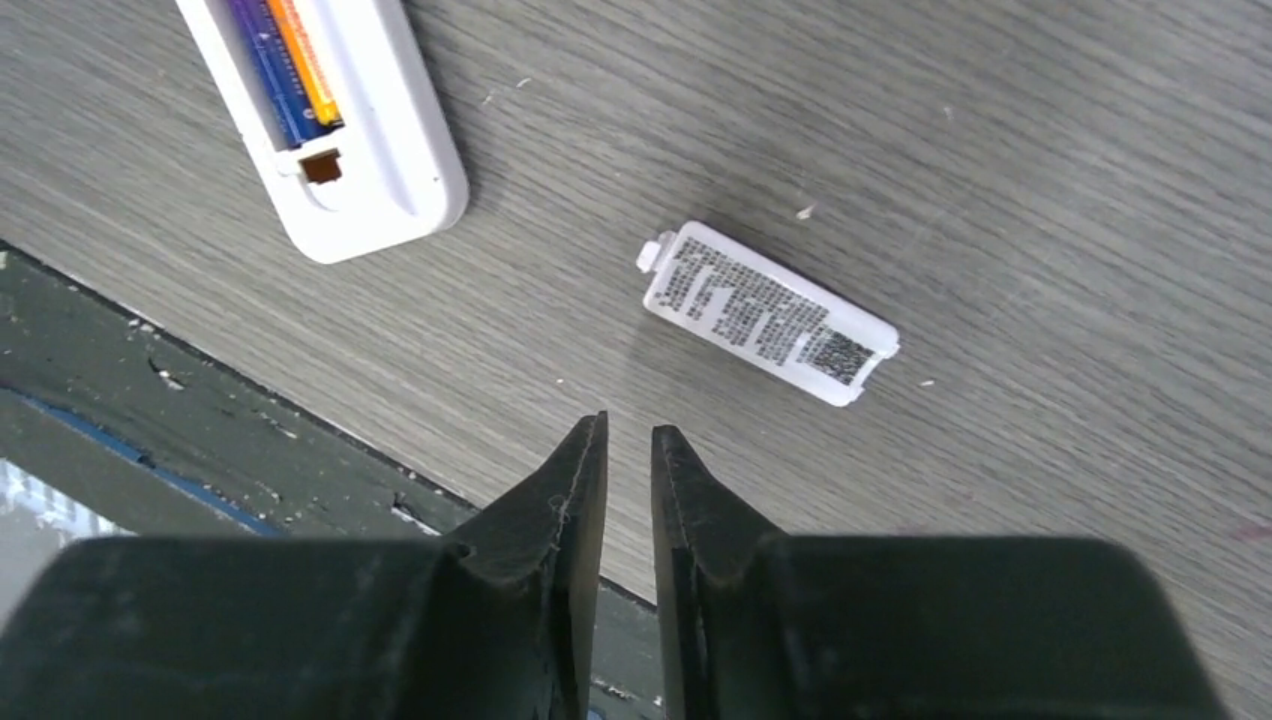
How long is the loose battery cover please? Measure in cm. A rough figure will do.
Approx. 6 cm.

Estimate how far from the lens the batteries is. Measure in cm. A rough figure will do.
Approx. 14 cm.

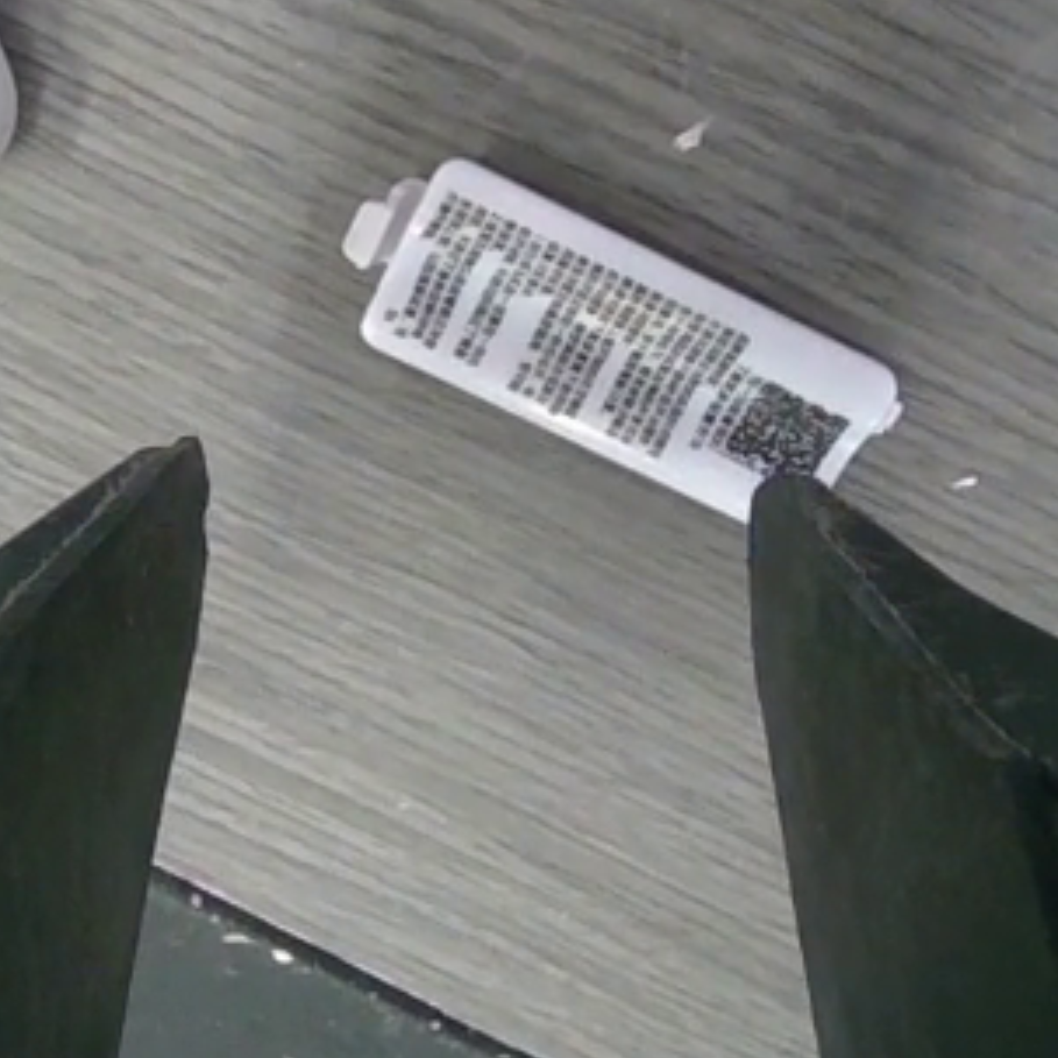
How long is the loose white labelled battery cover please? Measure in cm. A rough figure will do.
Approx. 6 cm.

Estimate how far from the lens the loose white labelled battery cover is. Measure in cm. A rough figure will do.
Approx. 17 cm.

